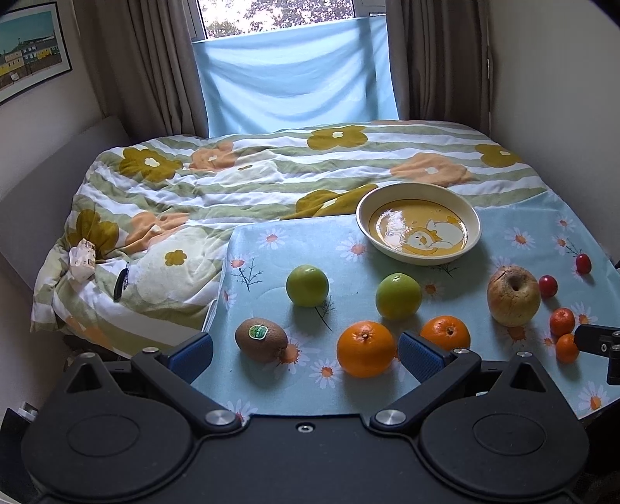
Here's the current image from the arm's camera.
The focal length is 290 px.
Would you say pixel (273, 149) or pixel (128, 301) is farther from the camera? Pixel (273, 149)
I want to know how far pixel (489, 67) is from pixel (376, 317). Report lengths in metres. Roughly 1.564 metres
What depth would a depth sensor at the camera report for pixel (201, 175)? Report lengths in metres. Roughly 1.166 metres
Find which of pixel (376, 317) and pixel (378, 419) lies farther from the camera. Pixel (376, 317)
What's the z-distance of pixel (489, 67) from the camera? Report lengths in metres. Roughly 0.998 metres
